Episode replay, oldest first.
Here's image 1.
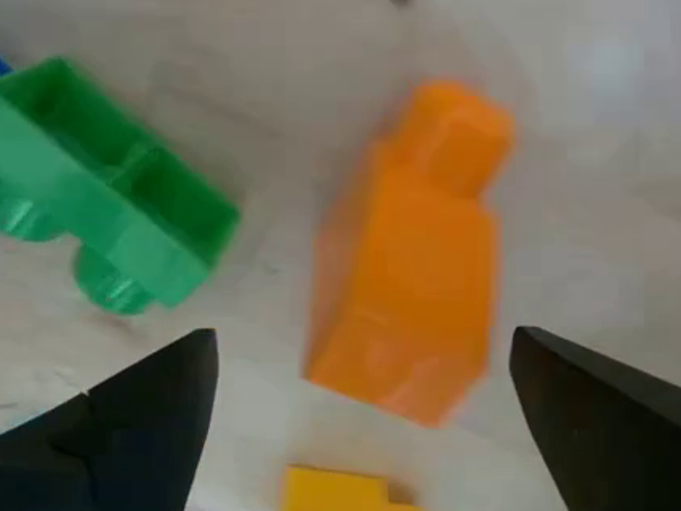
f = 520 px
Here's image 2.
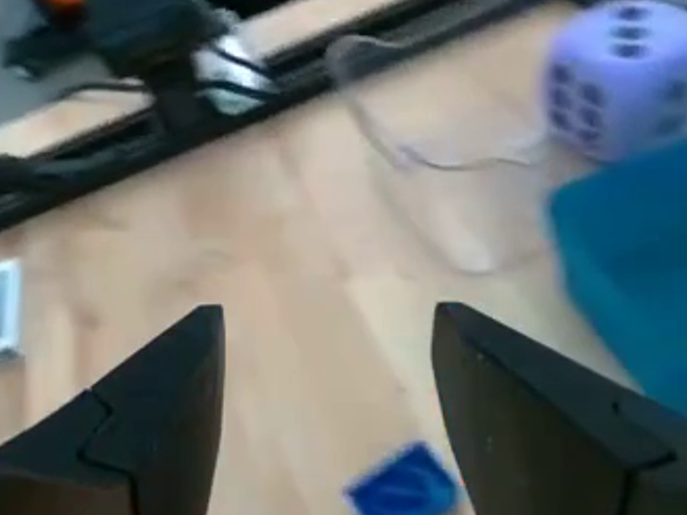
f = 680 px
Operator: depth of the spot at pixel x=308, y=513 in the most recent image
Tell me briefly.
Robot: Maybe 36.7 centimetres.
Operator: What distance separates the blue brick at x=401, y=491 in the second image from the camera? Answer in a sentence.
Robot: Its depth is about 34.5 centimetres.
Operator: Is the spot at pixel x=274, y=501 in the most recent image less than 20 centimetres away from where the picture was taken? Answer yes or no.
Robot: No.
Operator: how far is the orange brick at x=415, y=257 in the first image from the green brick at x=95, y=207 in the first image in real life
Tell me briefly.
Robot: 7.5 centimetres or so.
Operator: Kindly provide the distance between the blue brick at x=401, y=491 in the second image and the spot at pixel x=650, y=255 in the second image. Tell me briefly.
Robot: Roughly 21.3 centimetres.
